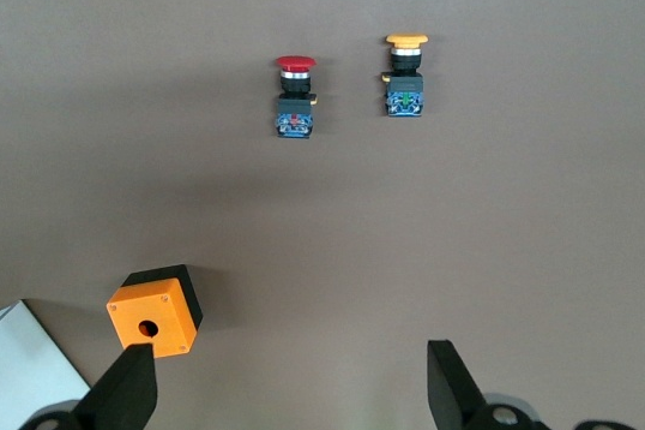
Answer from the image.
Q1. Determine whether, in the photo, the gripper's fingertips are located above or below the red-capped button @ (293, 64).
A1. The gripper's fingertips appear below the red-capped button @ (293, 64) in the photo.

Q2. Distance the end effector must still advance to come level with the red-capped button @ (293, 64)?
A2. About 293 millimeters, forward only.

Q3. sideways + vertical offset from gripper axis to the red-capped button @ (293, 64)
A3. The gripper should go 13 millimeters to the left and 137 millimeters up.

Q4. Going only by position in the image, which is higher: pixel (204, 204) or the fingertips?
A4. In the image, pixel (204, 204) appears higher than the fingertips.

